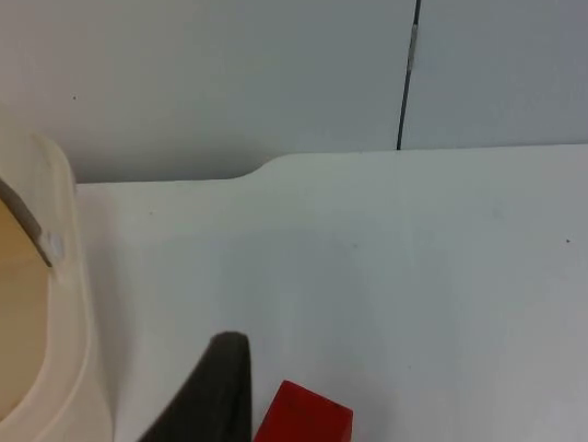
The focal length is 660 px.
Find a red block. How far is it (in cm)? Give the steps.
Pixel: (302, 421)
Endpoints: (267, 411), (352, 411)
Size in the image = 352 − 267 = 85 px
Physical size ≈ 5.4 cm
Depth = focal length × physical size ÷ size in the image = 660 × 5.4 ÷ 85 = 41.9 cm
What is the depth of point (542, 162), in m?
0.617
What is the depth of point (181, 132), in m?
0.618
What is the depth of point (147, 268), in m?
0.562
